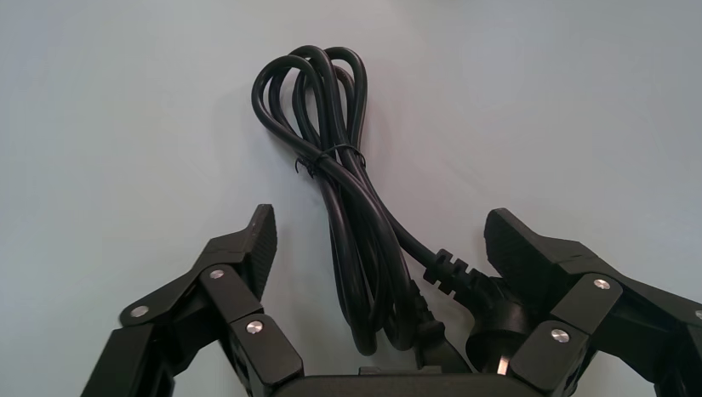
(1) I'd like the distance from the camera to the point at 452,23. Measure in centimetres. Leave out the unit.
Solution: 21.5
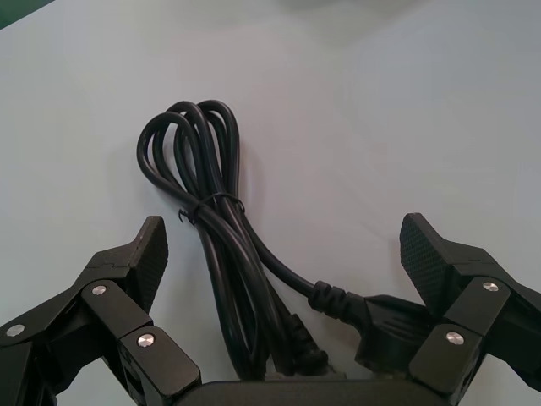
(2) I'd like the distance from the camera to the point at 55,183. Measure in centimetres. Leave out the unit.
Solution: 23.9
